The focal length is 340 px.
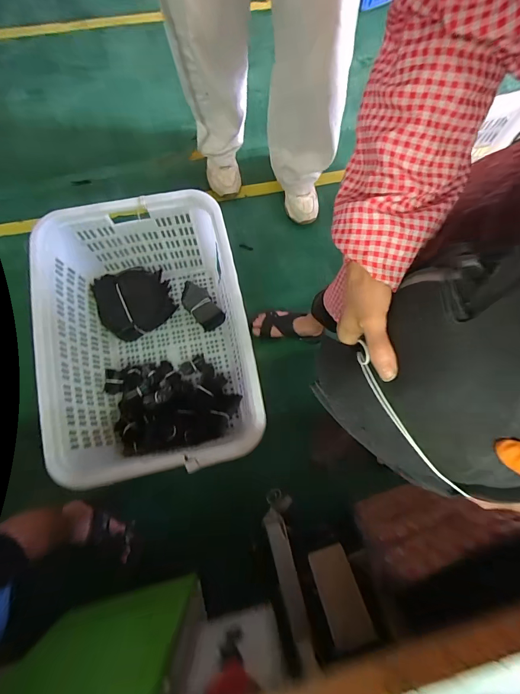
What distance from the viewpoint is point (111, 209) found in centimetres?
84.5

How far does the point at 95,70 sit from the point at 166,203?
901mm

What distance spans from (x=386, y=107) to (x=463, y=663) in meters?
0.481

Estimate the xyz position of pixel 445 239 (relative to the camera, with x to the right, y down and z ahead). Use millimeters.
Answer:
(219, -127, 405)

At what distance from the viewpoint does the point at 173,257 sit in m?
1.082

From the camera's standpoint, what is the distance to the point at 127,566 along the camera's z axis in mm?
911

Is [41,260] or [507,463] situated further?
[41,260]

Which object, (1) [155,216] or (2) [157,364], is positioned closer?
(1) [155,216]

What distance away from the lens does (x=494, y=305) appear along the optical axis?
0.248m

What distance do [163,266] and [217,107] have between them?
48.2cm

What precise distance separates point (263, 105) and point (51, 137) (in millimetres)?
796

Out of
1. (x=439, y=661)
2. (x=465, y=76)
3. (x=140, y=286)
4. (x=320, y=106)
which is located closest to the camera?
(x=465, y=76)

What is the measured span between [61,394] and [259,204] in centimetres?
87.1

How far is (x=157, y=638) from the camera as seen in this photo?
0.757 meters

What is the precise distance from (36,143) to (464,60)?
1.482m

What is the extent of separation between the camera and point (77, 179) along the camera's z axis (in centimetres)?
122.9

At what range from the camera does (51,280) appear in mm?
843

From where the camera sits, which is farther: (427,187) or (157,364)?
(157,364)

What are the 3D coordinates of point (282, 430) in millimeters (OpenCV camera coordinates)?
(73, 272, 1115)

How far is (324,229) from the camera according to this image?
3.819ft

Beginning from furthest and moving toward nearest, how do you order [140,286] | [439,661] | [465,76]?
[140,286], [439,661], [465,76]

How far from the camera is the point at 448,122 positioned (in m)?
0.273

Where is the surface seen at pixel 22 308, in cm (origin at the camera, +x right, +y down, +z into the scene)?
(-77.9, -12.7, 112.2)
